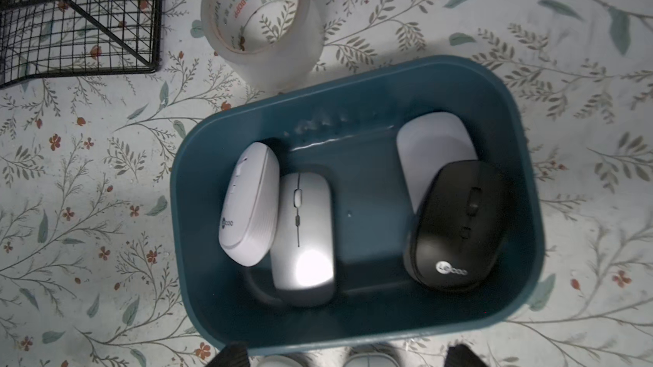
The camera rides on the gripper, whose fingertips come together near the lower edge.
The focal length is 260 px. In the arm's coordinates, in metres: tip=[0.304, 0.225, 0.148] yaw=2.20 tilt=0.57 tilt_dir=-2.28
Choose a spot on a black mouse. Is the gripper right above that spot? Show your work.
Black mouse: pixel (455, 223)
Where the gripper would land: (373, 285)
Gap right in the picture ≈ 0.057 m
Gap up in the picture ≈ 0.050 m
Picture right, in the arm's axes = (cos(yaw), sin(yaw)) = (cos(2.20), sin(2.20)) = (-0.589, 0.808)
Picture up, in the arm's axes = (-sin(yaw), cos(yaw)) = (-0.808, -0.589)
Move = gap right * picture right + gap up * picture up = 0.057 * (-0.589, 0.808) + 0.050 * (-0.808, -0.589) = (-0.074, 0.017) m
Target = tip + move = (0.304, 0.225) + (-0.074, 0.017) = (0.230, 0.242) m
Distance to move = sqrt((-0.074)^2 + 0.017^2) = 0.076 m
Lined up (within 0.02 m)? 0.076 >= 0.02, so no
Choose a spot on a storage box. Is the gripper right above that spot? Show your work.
Storage box: pixel (529, 191)
Where the gripper would land: (373, 285)
Gap right in the picture ≈ 0.097 m
Gap up in the picture ≈ 0.068 m
Picture right, in the arm's axes = (cos(yaw), sin(yaw)) = (cos(2.20), sin(2.20)) = (-0.589, 0.808)
Picture up, in the arm's axes = (-sin(yaw), cos(yaw)) = (-0.808, -0.589)
Move = gap right * picture right + gap up * picture up = 0.097 * (-0.589, 0.808) + 0.068 * (-0.808, -0.589) = (-0.112, 0.038) m
Target = tip + move = (0.304, 0.225) + (-0.112, 0.038) = (0.192, 0.263) m
Distance to move = sqrt((-0.112)^2 + 0.038^2) = 0.118 m
Lined up (within 0.02 m)? 0.118 >= 0.02, so no
